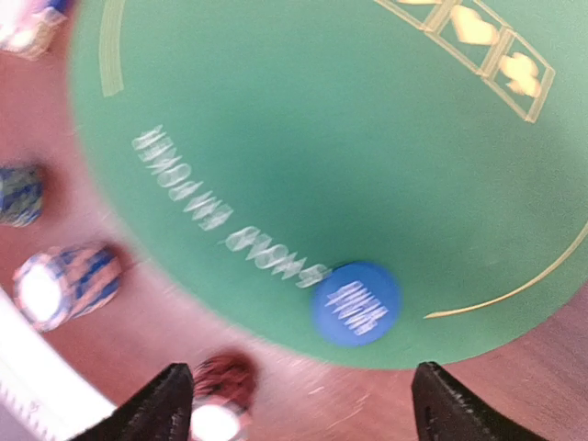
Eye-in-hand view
Question: Give the depth of the surface at (221, 148) relative to the camera. Use a full sentence.
Answer: The camera depth at the surface at (221, 148) is 164 millimetres.

Question: Please tell me the depth of the surface at (159, 359) as seen from the camera. Use a full sentence.
Answer: The camera is separated from the surface at (159, 359) by 175 millimetres.

Question: What's the straight distance from the surface at (221, 148) over to the surface at (264, 139)? Use a full sentence.
Answer: The distance of the surface at (221, 148) from the surface at (264, 139) is about 24 millimetres.

Question: How far away from the viewer does the surface at (503, 41) sit? Use a full sentence.
Answer: The surface at (503, 41) lies at roughly 156 millimetres from the camera.

Question: Range to the surface at (548, 145)? Use a full sentence.
Answer: The estimated depth of the surface at (548, 145) from the camera is 161 millimetres.

Question: Report the depth value at the surface at (264, 139). Use a full sentence.
Answer: Measured from the camera, the surface at (264, 139) is 163 millimetres away.

Question: How far does the surface at (447, 160) lie from the point of view of this shot? Use a full sentence.
Answer: The camera depth at the surface at (447, 160) is 163 millimetres.

Question: distance from camera to the surface at (70, 384)? Use a full sentence.
Answer: Seen from the camera, the surface at (70, 384) lies at a depth of 178 millimetres.

